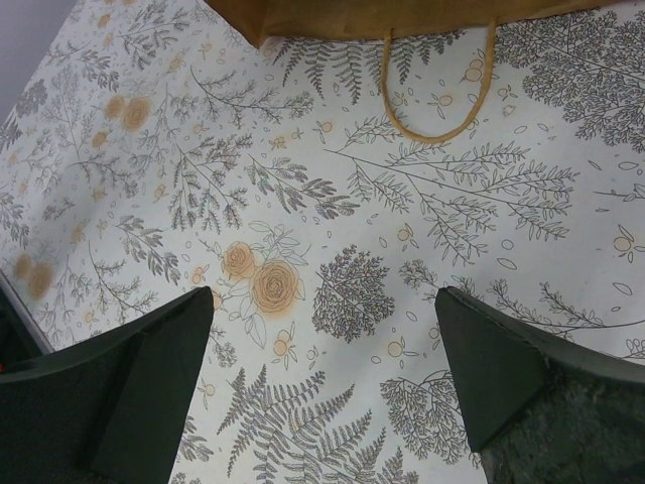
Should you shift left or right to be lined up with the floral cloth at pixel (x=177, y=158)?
The side of the gripper that the floral cloth is on is the left.
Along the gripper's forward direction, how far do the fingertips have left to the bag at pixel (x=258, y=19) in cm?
Only counting the approach direction, the bag is forward of the fingertip plane by 28.5 cm.
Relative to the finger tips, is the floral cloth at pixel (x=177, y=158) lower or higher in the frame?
The floral cloth at pixel (x=177, y=158) is higher in the frame.
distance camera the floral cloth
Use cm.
The distance between the lens and the floral cloth is 36.5 cm.
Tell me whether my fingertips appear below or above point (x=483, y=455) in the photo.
The fingertips appear above point (x=483, y=455) in the photo.
